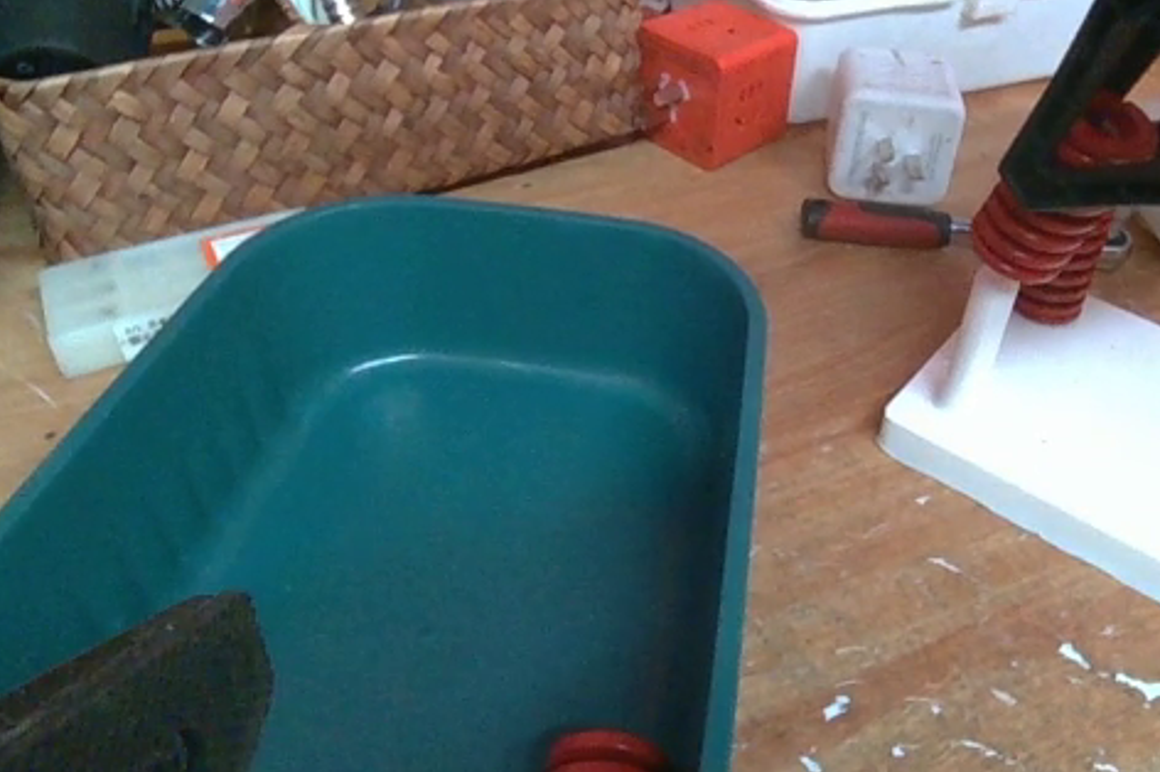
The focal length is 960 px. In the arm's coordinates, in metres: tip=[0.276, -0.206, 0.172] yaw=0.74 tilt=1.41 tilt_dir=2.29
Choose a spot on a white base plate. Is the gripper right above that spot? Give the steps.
White base plate: at (1148, 451)
Going straight down, the gripper lands: below the image
Offset right in the image ≈ 0.155 m
Offset up in the image ≈ 0.178 m
Image right, in the arm's axes = (cos(yaw), sin(yaw)) = (cos(0.74), sin(0.74)) = (0.738, 0.674)
Image up, in the arm's axes = (-sin(yaw), cos(yaw)) = (-0.674, 0.738)
Move = offset right * image right + offset up * image up = 0.155 * (0.738, 0.674) + 0.178 * (-0.674, 0.738) = (-0.006, 0.236) m
Target = tip + move = (0.276, -0.206) + (-0.006, 0.236) = (0.270, 0.030) m
Distance to move = sqrt((-0.006)^2 + 0.236^2) = 0.236 m
Lined up (within 0.02 m)? 0.236 >= 0.02, so no
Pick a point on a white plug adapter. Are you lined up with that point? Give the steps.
White plug adapter: at (898, 106)
Going straight down, the gripper lands: below the image
Offset right in the image ≈ 0.087 m
Offset up in the image ≈ 0.346 m
Image right, in the arm's axes = (cos(yaw), sin(yaw)) = (cos(0.74), sin(0.74)) = (0.738, 0.674)
Image up, in the arm's axes = (-sin(yaw), cos(yaw)) = (-0.674, 0.738)
Move = offset right * image right + offset up * image up = 0.087 * (0.738, 0.674) + 0.346 * (-0.674, 0.738) = (-0.169, 0.314) m
Target = tip + move = (0.276, -0.206) + (-0.169, 0.314) = (0.107, 0.108) m
Distance to move = sqrt((-0.169)^2 + 0.314^2) = 0.357 m
Lined up (within 0.02 m)? 0.357 >= 0.02, so no
